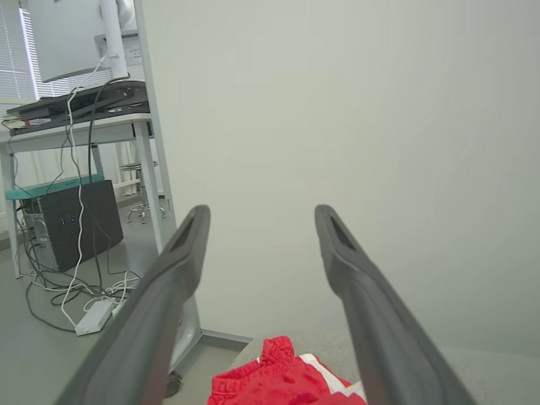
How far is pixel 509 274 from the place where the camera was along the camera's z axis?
0.57 metres

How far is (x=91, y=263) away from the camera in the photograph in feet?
6.46

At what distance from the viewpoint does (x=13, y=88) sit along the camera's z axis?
94.97 inches

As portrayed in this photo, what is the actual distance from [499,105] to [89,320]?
1.59 metres

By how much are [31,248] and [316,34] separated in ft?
7.44

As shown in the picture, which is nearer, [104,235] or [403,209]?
[403,209]

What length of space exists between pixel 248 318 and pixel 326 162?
22.53 inches

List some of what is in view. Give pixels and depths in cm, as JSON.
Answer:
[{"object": "garment", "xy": [282, 385], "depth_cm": 28.2}]

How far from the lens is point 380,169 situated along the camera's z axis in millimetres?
634

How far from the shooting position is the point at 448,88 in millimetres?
549

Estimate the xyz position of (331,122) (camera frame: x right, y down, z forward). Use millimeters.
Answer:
(147, -192, 654)

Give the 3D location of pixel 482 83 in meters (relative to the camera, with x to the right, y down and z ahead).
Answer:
(0.421, -0.236, 0.525)

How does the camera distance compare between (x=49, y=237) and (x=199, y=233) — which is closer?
(x=199, y=233)

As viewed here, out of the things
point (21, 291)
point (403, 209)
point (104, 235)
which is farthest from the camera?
point (104, 235)

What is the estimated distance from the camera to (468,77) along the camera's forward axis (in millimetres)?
532

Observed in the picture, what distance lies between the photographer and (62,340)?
3.723 ft

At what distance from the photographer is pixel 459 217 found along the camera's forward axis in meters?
0.59

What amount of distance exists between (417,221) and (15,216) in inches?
91.36
